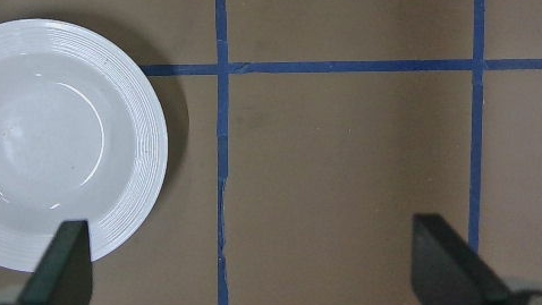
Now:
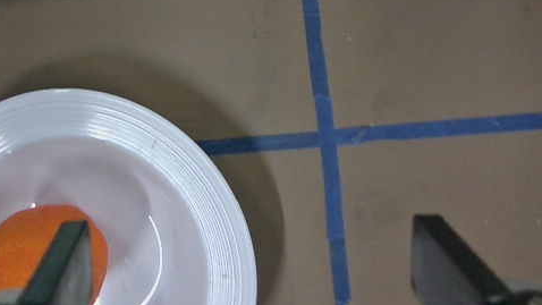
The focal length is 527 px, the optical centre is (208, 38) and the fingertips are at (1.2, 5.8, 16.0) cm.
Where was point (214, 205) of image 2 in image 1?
[144, 105]
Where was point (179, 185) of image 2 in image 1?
[121, 90]
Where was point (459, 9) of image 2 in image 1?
out of view
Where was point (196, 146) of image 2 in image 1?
[135, 65]
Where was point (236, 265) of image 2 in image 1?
[155, 145]
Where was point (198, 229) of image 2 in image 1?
[132, 120]
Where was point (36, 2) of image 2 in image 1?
out of view
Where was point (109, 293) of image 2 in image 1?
[61, 167]
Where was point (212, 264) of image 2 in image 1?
[138, 144]
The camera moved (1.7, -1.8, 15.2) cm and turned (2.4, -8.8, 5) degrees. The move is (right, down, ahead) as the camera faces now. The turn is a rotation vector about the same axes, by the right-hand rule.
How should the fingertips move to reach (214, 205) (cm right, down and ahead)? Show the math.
Match in image 1: (144, 105)
Lens distortion: small
Without the rotation = (144, 105) rotated by (-2.4, 8.8, -5) degrees = (232, 129)
Disparity in y = 129 − 205 = -76 px
Pixels from centre = 129 − 38 = 91 px
Depth = (focal length × move down − pixels from centre × move ahead) / disparity = (527 × (-1.8) − 91 × 15.2) / (-76) = (-948.6 − 1383.2) / (-76) = -2331.8 / (-76) = 30.7 cm
Right of the camera = (x − centre x) × depth / focal length = (214 − 208) × 30.7 / 527 = 0.3 cm
Down from the camera = (y − centre y) × depth / focal length = (205 − 38) × 30.7 / 527 = 9.7 cm
Offset = (right, down, depth) − fingertips = (0.3, 9.7, 30.7) − (1.2, 5.8, 16.0) = (-0.9, 3.9, 14.7) cm
Would closing now pinch that exact spot? no
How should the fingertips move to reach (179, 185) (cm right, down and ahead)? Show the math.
Match in image 1: (121, 90)
Lens distortion: small
Without the rotation = (121, 90) rotated by (-2.4, 8.8, -5) degrees = (208, 115)
Disparity in y = 115 − 185 = -70 px
Pixels from centre = 115 − 38 = 77 px
Depth = (focal length × move down − pixels from centre × move ahead) / disparity = (527 × (-1.8) − 77 × 15.2) / (-70) = (-948.6 − 1170.4) / (-70) = -2119 / (-70) = 30.3 cm
Right of the camera = (x − centre x) × depth / focal length = (179 − 208) × 30.3 / 527 = -1.7 cm
Down from the camera = (y − centre y) × depth / focal length = (185 − 38) × 30.3 / 527 = 8.5 cm
Offset = (right, down, depth) − fingertips = (-1.7, 8.5, 30.3) − (1.2, 5.8, 16.0) = (-2.9, 2.7, 14.3) cm
Would closing now pinch that exact spot? no
